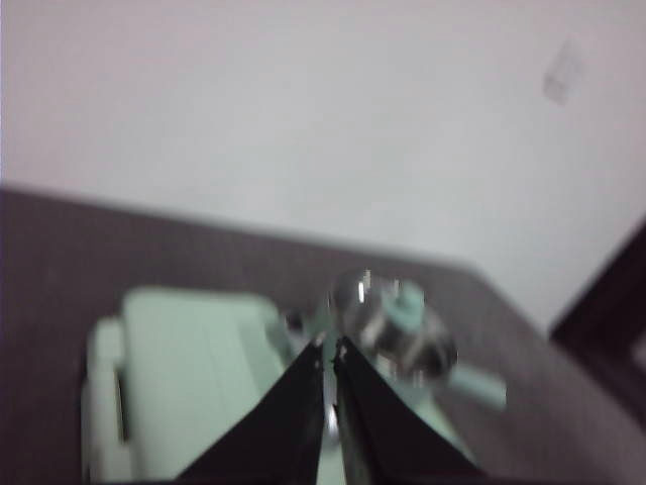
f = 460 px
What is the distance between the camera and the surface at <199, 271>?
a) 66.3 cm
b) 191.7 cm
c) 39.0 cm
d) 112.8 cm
a

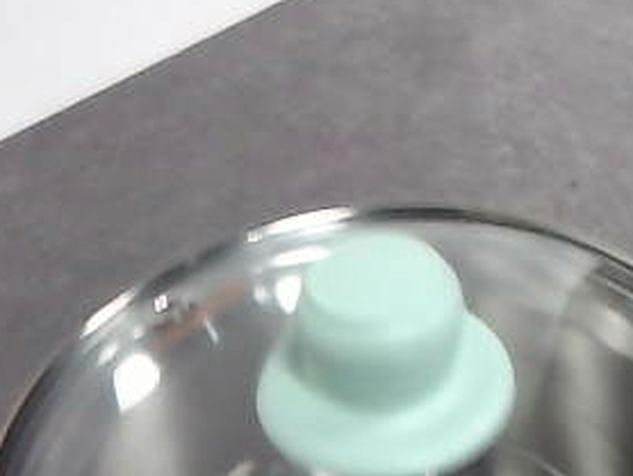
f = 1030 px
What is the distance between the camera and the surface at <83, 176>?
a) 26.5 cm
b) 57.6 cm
b

